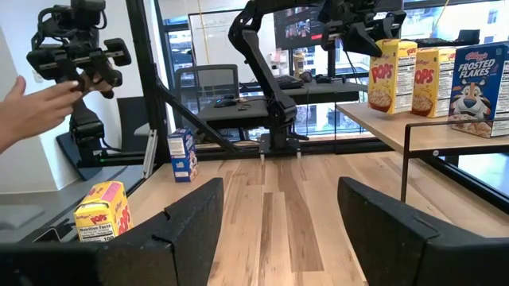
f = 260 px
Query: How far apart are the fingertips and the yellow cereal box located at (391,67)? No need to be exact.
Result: ~44 centimetres
